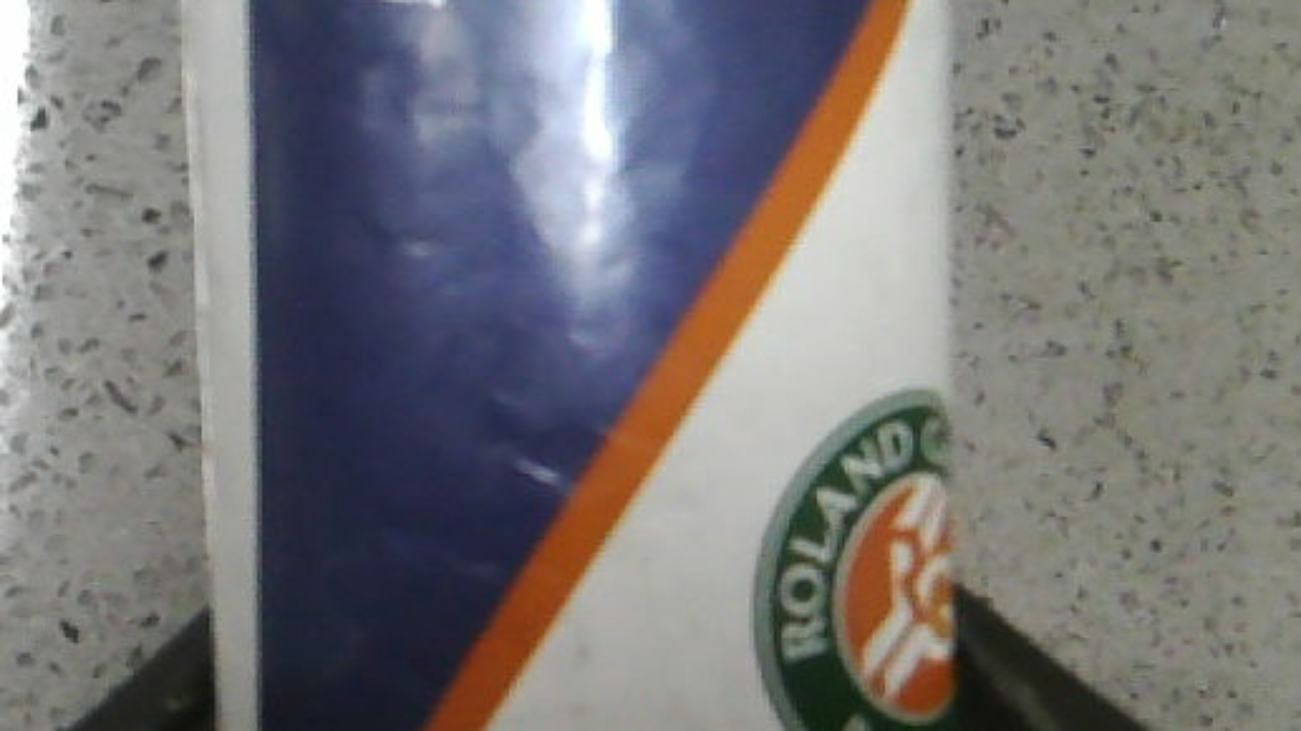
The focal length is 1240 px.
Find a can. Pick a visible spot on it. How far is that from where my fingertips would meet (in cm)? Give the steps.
Where the fingertips would meet: pixel (588, 687), depth ≈ 11.7 cm
Can: pixel (568, 54), depth ≈ 7.6 cm
Forward = object depth − fingertip depth = 7.6 − 11.7 = -4.1 cm
Right of the fingertips ≈ -0.2 cm
Down from the fingertips ≈ -5.0 cm
Total distance = √(forward² + right² + down²) = √((-4.1)² + (-0.2)² + (-5.0)²) = 6.5 cm
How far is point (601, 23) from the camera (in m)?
0.076
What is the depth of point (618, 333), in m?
0.077
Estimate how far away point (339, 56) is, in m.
0.075
